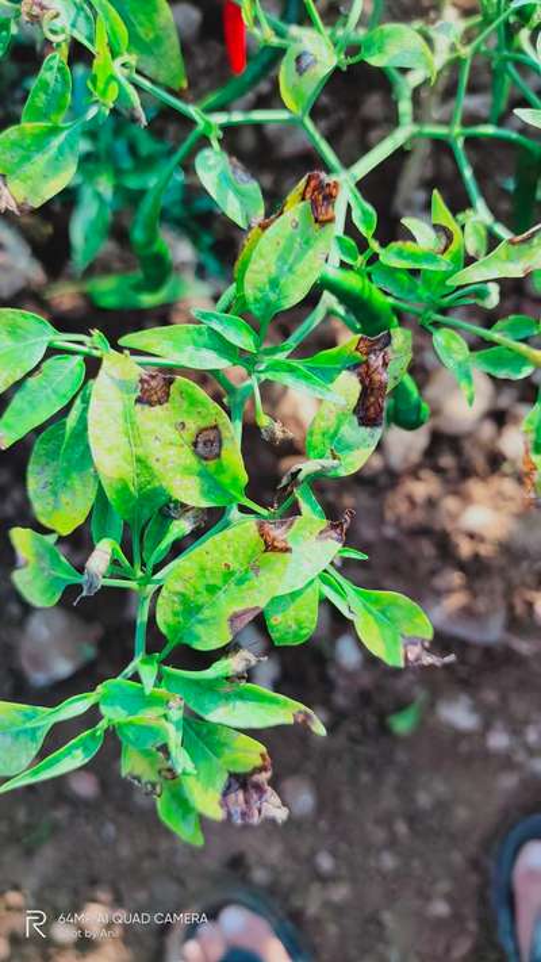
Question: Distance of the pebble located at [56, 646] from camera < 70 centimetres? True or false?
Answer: false

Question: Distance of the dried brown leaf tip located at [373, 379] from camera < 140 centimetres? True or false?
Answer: true

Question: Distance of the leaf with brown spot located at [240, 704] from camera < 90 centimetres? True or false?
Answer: true

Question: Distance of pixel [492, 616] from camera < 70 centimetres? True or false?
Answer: false

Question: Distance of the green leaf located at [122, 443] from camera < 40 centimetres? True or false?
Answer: false

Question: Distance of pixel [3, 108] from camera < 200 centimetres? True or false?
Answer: true

